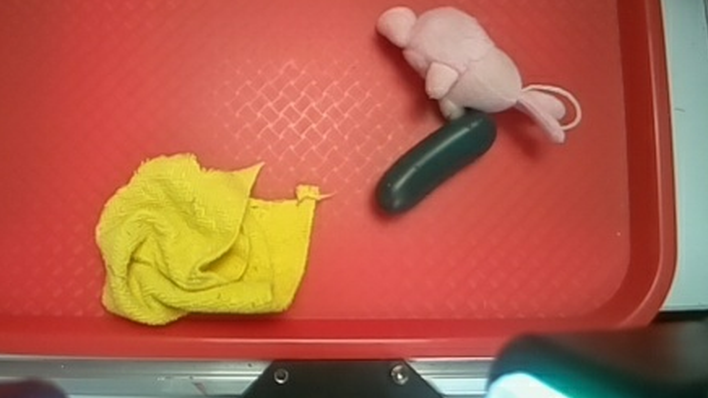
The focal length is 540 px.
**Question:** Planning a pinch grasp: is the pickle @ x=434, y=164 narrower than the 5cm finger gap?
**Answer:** Yes

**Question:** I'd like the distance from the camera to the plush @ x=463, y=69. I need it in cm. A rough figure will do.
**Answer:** Close to 26cm.

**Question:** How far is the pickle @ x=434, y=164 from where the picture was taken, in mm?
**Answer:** Looks like 266mm.

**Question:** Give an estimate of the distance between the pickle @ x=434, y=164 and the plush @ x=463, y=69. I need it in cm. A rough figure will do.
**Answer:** Close to 5cm.

